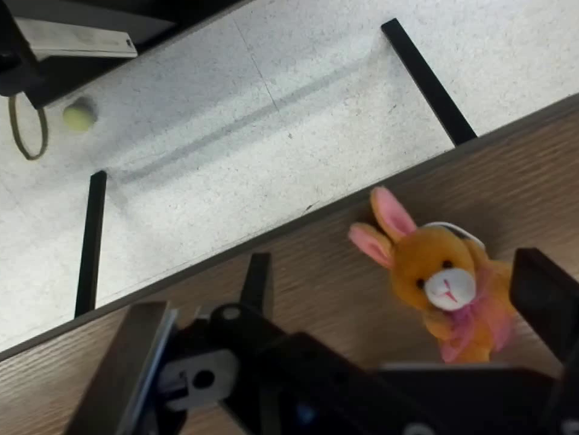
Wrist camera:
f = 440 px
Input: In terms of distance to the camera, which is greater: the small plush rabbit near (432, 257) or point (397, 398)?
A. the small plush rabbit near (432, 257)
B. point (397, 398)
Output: A.
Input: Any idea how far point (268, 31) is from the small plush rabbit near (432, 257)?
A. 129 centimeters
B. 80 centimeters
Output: B.
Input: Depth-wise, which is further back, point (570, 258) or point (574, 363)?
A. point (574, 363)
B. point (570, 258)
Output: B.
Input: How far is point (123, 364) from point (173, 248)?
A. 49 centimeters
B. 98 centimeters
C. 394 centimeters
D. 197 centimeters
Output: B.
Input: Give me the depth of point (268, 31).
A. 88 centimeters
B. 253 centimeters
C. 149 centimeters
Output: A.
